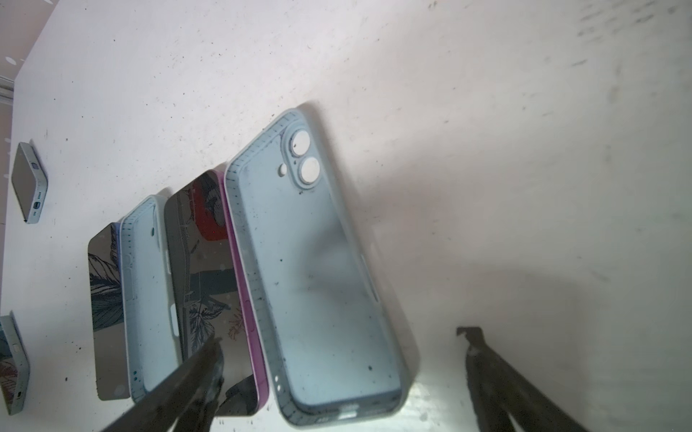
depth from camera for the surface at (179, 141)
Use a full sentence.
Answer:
From the lens, the surface at (179, 141) is about 21cm away.
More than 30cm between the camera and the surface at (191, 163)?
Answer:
no
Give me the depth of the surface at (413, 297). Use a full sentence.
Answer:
The surface at (413, 297) has a depth from the camera of 11cm.
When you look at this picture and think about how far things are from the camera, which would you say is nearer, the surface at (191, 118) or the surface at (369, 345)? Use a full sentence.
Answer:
Between the surface at (369, 345) and the surface at (191, 118), the nearer to the camera turns out to be the surface at (369, 345).
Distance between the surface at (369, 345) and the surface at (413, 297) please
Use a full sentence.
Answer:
In the real scene, the surface at (369, 345) and the surface at (413, 297) are separated by 3cm, point to point.
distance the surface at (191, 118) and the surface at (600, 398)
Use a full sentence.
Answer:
The straight-line distance between the surface at (191, 118) and the surface at (600, 398) is 28cm.
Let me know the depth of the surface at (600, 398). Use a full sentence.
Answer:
Relative to the camera, the surface at (600, 398) sits at a depth of 8cm.
